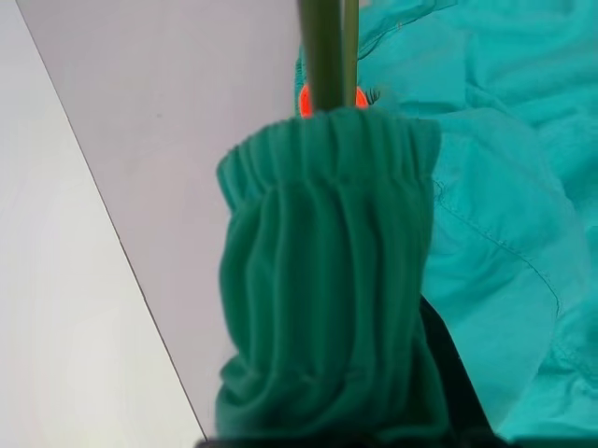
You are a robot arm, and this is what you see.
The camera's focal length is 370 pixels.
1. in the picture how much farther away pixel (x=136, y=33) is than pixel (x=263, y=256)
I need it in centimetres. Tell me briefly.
Taking pixel (x=263, y=256) as the reference, pixel (x=136, y=33) is farther away by 23.1 centimeters.
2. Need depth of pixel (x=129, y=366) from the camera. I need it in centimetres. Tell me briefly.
In this image, the depth of pixel (x=129, y=366) is roughly 27.1 centimeters.
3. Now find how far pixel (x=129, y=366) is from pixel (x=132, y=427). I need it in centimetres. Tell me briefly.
The direct distance between pixel (x=132, y=427) and pixel (x=129, y=366) works out to 4.3 centimeters.
